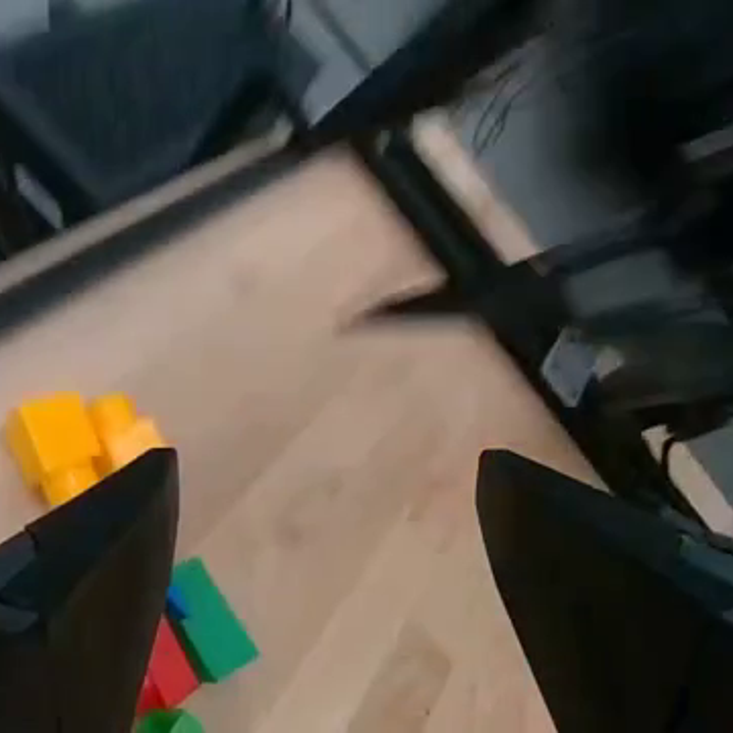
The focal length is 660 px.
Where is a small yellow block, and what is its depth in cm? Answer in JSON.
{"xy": [55, 446], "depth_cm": 32.8}
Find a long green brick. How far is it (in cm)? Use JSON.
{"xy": [218, 644], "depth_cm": 34.2}
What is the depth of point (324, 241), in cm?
54.1
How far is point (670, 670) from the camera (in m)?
0.063
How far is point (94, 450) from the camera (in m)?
0.338
